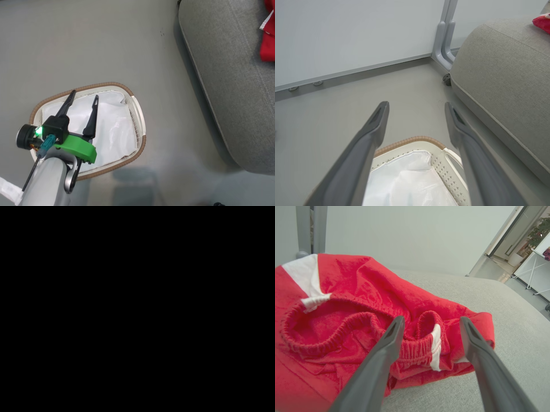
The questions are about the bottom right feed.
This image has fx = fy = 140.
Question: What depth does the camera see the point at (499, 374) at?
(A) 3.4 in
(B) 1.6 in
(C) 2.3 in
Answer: C

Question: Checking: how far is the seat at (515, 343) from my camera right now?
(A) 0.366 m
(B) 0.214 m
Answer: A

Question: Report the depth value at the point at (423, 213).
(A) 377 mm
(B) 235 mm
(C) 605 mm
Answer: C

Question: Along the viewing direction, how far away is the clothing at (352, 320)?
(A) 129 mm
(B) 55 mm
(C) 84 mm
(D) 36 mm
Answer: A

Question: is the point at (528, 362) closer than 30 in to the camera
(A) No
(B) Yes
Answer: B

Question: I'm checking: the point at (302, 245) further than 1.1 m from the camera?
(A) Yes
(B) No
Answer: B

